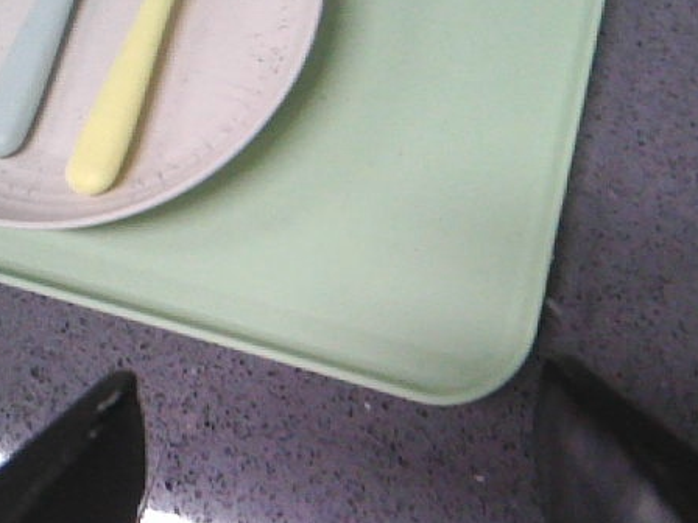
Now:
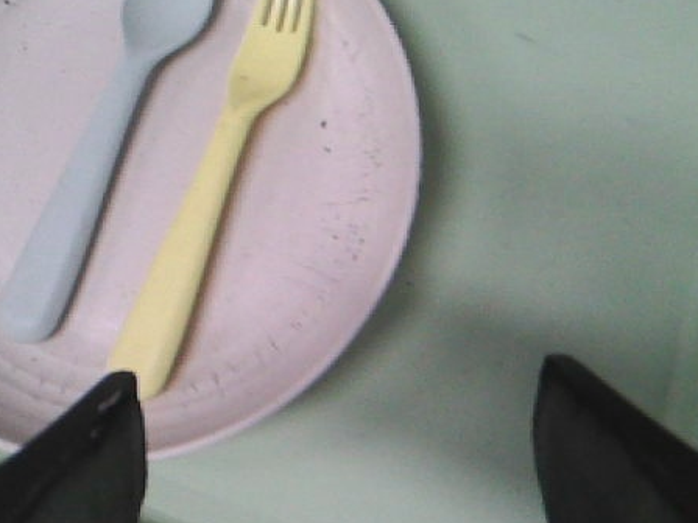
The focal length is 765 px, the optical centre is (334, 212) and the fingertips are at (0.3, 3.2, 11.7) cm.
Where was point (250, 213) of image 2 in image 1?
[187, 46]
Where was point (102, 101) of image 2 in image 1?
out of view
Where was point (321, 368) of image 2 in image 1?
[237, 148]
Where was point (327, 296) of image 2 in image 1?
[253, 105]
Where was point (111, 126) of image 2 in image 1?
out of view
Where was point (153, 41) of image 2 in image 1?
out of view
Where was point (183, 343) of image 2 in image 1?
[131, 152]
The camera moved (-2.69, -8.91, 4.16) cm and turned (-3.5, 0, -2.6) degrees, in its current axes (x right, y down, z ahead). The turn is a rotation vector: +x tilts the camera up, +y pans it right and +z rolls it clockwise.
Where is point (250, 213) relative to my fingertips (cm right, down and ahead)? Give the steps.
In image 1: (187, 46)
Lens distortion: small
Corrected for the turn = (187, 46) rotated by (3.5, 0, 2.6) degrees = (194, -10)
Disparity in y = -10 - 213 = -223 px
Pixels from centre = -10 - 212 = -222 px
Depth = (focal length · move down - pixels from centre · move ahead) / disparity = (765 · (-8.91) - (-222) · 4.16) / (-223) = (-6816.15 - (-923.52)) / (-223) = -5892.63 / (-223) = 26.4 cm
Right of the camera = (x - centre x) · depth / focal length = (250 - 334) · 26.4 / 765 = -2.9 cm
Down from the camera = (y - centre y) · depth / focal length = (213 - 212) · 26.4 / 765 = 0.0 cm
Offset = (right, down, depth) - fingertips = (-2.9, 0.0, 26.4) - (0.3, 3.2, 11.7) = (-3.2, -3.2, 14.7) cm
Between the fingers? no
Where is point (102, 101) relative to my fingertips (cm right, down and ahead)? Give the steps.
In image 1: out of view, so can't triangulate
Depth ≈ 27.2 cm
Right of the camera = (x - centre x) · depth / focal length = (102 - 334) · 27.2 / 765 = -8.2 cm
Down from the camera = (y - centre y) · depth / focal length = (101 - 212) · 27.2 / 765 = -3.9 cm
Offset = (right, down, depth) - fingertips = (-8.2, -3.9, 27.2) - (0.3, 3.2, 11.7) = (-8.5, -7.1, 15.5) cm
Between the fingers? no
